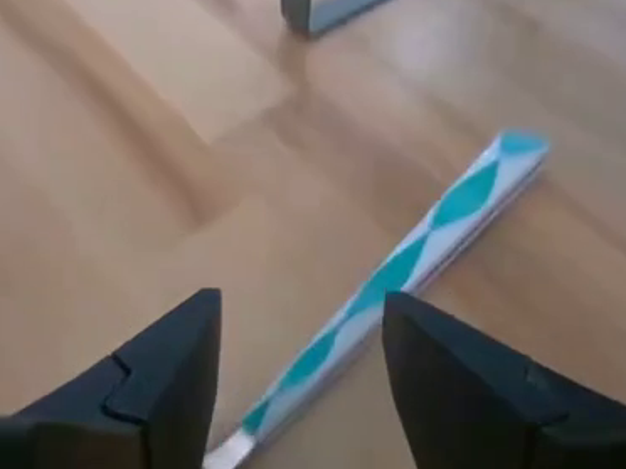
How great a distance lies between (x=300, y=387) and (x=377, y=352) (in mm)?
22

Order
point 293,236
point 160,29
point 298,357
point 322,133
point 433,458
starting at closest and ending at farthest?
point 433,458
point 298,357
point 293,236
point 322,133
point 160,29

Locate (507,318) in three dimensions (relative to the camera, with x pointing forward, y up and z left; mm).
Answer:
(146, -21, -49)

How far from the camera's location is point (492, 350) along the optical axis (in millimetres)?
81

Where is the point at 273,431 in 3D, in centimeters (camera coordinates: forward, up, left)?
(12.6, -4.5, 0.9)

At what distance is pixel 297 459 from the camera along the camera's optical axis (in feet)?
0.405

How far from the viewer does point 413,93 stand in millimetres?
191

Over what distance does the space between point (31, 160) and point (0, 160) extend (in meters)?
0.010

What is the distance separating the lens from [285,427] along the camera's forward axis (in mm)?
127

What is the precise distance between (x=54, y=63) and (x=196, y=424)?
0.162 meters

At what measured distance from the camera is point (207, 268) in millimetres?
149

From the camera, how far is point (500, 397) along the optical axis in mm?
68

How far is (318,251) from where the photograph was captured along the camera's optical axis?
6.05 inches

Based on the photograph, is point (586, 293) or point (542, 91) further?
point (542, 91)

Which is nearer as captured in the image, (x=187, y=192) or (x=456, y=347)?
(x=456, y=347)

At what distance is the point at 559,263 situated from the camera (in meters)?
0.156

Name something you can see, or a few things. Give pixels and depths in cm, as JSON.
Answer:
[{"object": "slim white-and-blue stick", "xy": [426, 249], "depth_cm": 14.5}]
